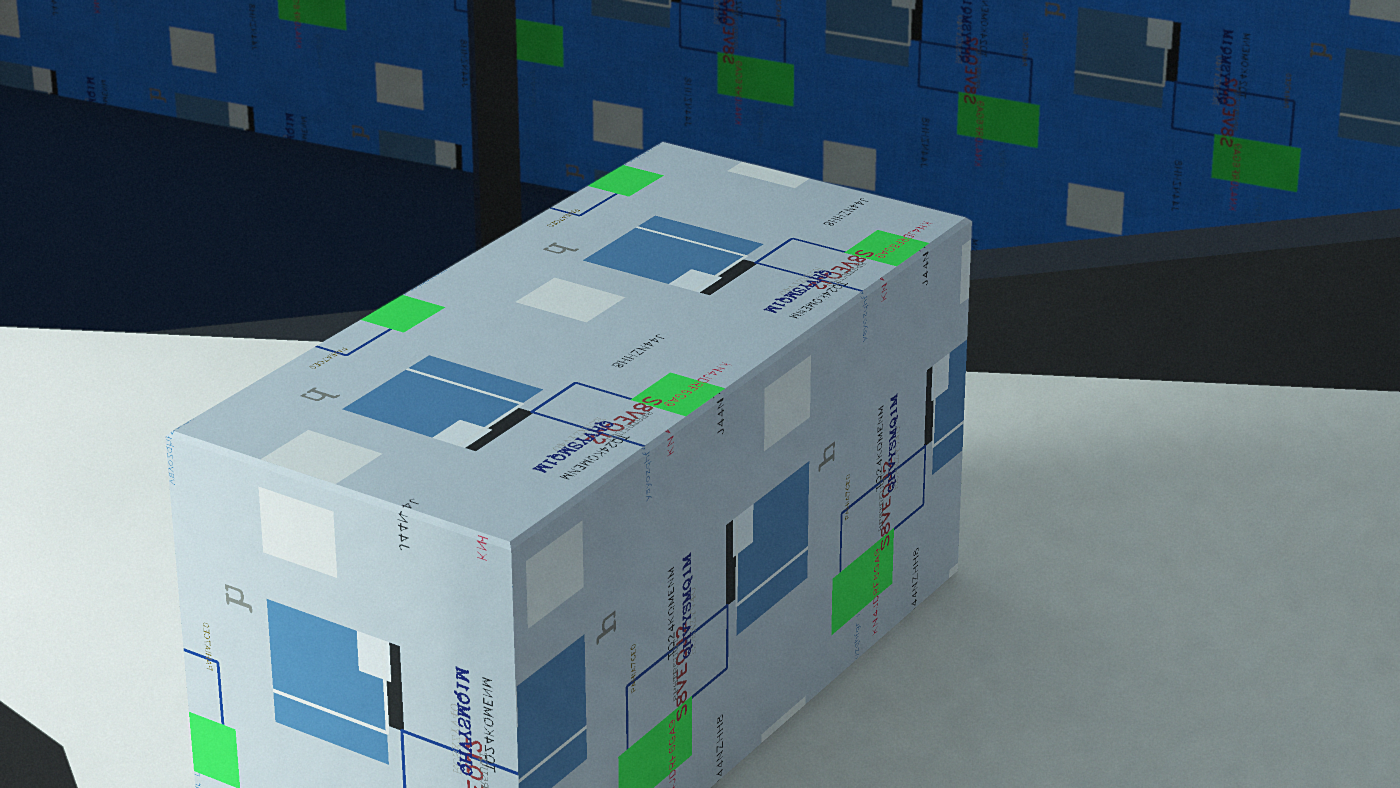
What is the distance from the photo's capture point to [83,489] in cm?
60.5

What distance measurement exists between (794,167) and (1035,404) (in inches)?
119.13

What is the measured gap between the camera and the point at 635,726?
48.9 centimetres

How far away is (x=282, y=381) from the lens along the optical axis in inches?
19.31

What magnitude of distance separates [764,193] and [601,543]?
0.349 ft

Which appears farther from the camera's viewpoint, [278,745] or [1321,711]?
[1321,711]

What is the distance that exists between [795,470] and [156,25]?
3.53 m

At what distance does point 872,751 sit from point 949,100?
3.04 meters

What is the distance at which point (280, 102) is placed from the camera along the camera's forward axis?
391.9 centimetres

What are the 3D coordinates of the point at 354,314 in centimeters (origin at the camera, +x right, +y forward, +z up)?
(-10.1, 94.3, 2.3)

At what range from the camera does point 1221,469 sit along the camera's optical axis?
612 millimetres

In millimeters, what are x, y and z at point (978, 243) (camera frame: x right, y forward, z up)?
(309, 3591, 167)

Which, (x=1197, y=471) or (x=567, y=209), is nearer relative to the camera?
(x=567, y=209)

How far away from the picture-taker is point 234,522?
1.559 feet

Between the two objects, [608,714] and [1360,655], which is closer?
[608,714]

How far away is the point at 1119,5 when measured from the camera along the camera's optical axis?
11.153 feet

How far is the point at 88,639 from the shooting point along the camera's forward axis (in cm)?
55.7
